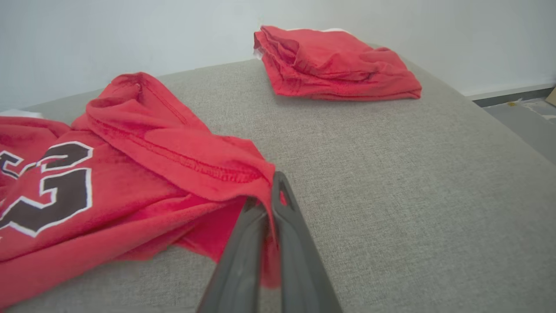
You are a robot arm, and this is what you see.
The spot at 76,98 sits 12 in from the camera.
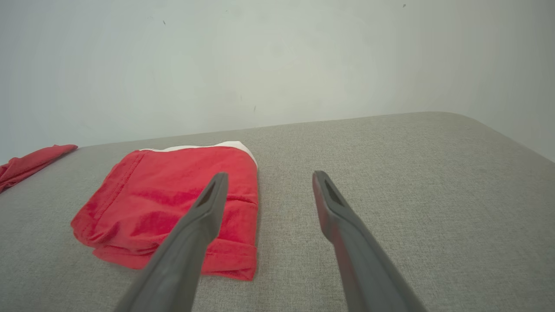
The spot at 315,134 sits 15 in from the camera.
